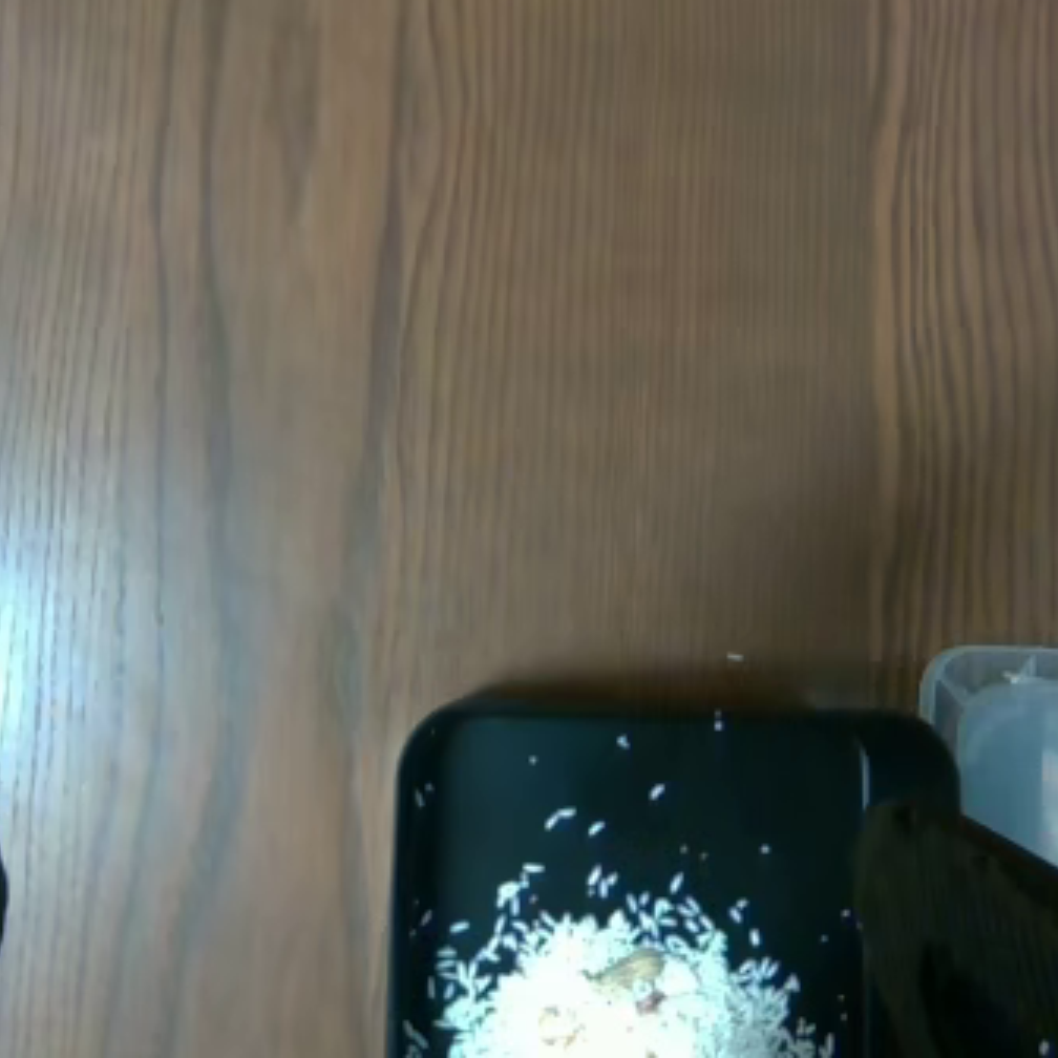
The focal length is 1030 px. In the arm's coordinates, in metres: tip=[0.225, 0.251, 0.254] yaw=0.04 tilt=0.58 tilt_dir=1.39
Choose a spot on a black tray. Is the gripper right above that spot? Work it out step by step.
Black tray: pixel (773, 779)
Spot straight below the gripper: (308, 673)
Error right in the picture ≈ 0.169 m
Error up in the picture ≈ -0.038 m
Picture right, in the arm's axes = (cos(yaw), sin(yaw)) = (cos(0.04), sin(0.04)) = (0.999, 0.040)
Picture up, in the arm's axes = (-sin(yaw), cos(yaw)) = (-0.040, 0.999)
Move = error right × picture right + error up × picture up = 0.169 × (0.999, 0.040) + (-0.038) × (-0.040, 0.999) = (0.170, -0.031) m
New position = tip + move = (0.225, 0.251) + (0.170, -0.031) = (0.395, 0.220) m
Distance to move = √(0.170² + (-0.031)²) = 0.173 m
Lined up (within 0.02 m)? 0.173 ≥ 0.02, so no
